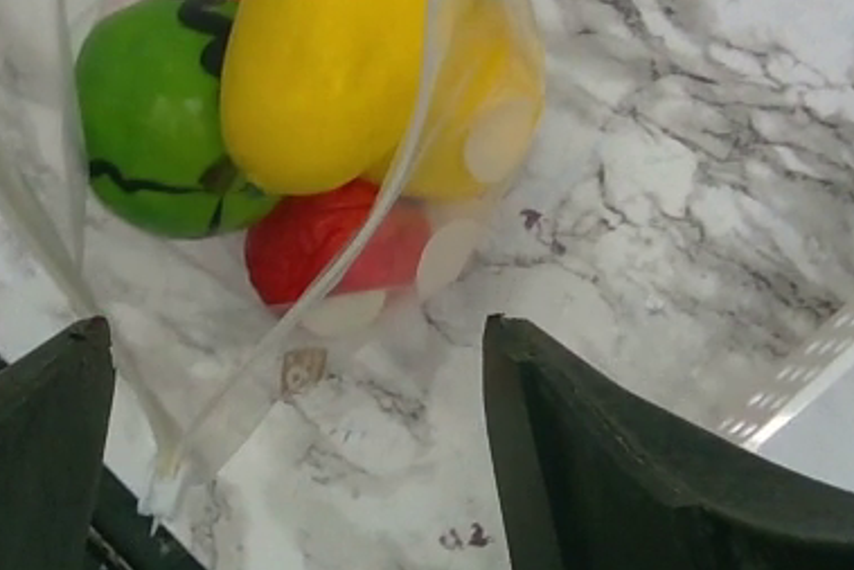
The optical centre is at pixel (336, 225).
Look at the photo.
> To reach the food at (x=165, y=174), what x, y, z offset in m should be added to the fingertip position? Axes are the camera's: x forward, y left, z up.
(0.117, 0.045, 0.035)
